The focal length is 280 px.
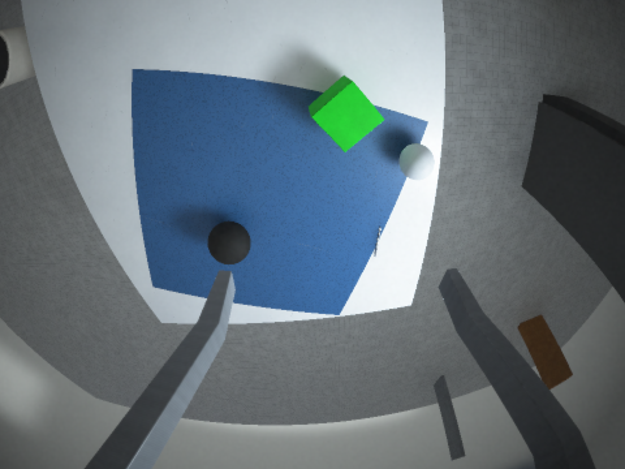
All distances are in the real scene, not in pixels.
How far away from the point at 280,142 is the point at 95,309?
231.3 cm

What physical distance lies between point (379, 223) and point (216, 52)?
29.6 centimetres

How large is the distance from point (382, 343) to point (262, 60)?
7.203 feet

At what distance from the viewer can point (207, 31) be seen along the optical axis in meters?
0.216

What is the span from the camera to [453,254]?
1508 mm

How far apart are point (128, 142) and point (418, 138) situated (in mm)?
358

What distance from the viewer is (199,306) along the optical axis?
485mm

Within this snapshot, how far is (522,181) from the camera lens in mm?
1220

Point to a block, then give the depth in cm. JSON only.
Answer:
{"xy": [345, 113], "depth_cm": 24.4}

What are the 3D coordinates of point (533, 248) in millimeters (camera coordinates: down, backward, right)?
(139, -1576, 1569)

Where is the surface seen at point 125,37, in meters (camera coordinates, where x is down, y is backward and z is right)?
(-0.212, -0.201, -0.200)

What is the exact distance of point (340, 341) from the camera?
200.5 cm

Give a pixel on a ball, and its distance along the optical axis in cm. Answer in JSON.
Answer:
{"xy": [417, 162], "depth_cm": 28.6}

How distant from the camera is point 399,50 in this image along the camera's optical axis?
0.243 metres

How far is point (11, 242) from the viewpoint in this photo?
126.4cm

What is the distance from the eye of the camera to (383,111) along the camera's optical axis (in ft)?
0.939
